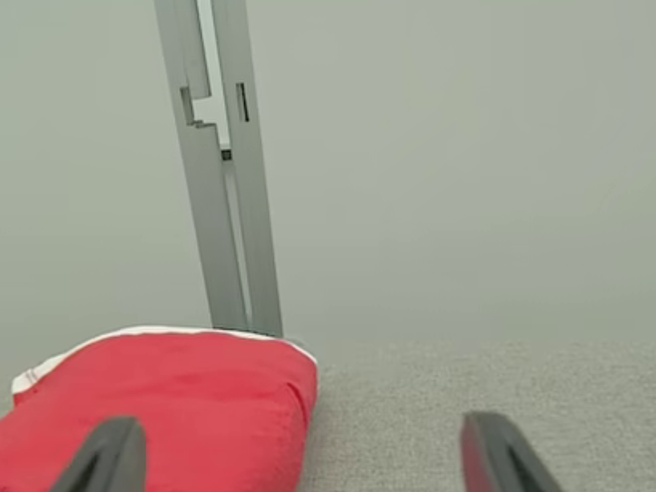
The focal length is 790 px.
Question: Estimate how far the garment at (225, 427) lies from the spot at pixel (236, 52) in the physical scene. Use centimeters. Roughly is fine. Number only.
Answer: 52

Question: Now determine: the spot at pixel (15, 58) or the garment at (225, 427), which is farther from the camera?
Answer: spot at pixel (15, 58)

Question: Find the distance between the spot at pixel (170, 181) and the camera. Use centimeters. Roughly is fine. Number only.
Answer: 81

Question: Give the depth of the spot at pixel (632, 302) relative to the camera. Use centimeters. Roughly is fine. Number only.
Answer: 80

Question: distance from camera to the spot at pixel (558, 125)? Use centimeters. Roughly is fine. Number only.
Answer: 76

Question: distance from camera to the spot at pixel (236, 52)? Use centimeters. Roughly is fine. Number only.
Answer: 77

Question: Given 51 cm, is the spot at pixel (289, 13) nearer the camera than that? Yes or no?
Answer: no

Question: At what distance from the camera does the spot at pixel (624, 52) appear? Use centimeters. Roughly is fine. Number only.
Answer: 73

